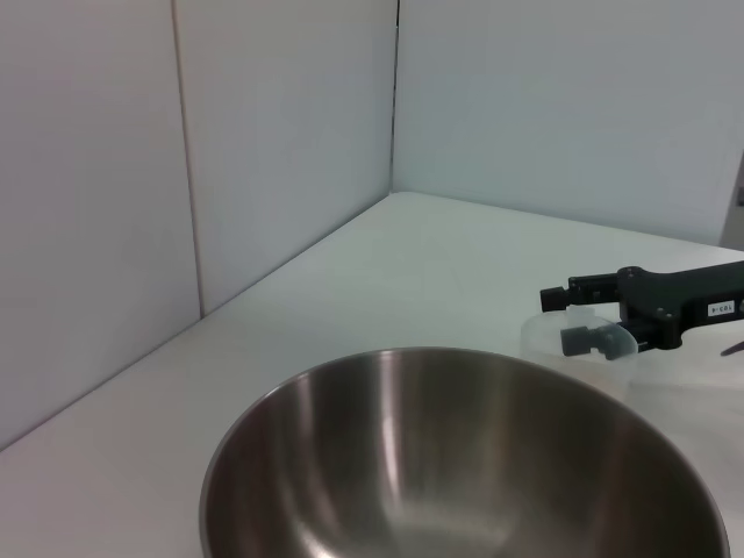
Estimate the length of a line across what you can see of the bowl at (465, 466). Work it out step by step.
Physical span ≈ 21.5 cm
Edge pixels: (215, 452), (679, 452)
Apparent span = 679 - 215 = 464 px
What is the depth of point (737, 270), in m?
0.481
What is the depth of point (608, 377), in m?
0.460
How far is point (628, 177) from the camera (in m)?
0.807
